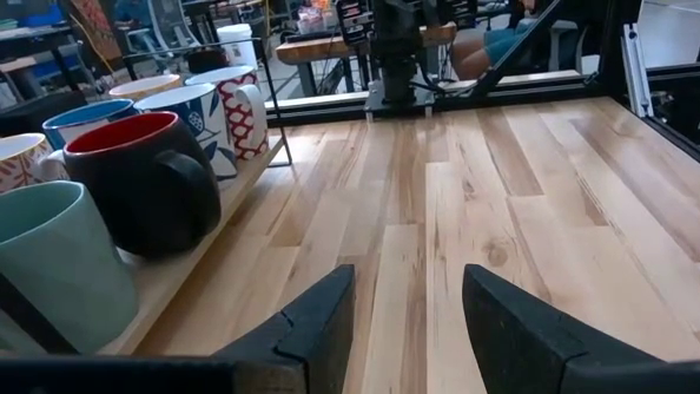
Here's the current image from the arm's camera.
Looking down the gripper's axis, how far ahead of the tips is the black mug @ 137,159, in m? 0.18m.
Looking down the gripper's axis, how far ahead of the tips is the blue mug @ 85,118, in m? 0.27m.
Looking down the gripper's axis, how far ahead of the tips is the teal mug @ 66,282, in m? 0.11m.
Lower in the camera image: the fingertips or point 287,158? The fingertips.
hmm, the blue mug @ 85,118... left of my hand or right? Left.
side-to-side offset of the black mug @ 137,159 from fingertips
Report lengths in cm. Left by 19cm.
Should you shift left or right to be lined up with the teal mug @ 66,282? Left.
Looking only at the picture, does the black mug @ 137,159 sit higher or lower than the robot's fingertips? Higher.
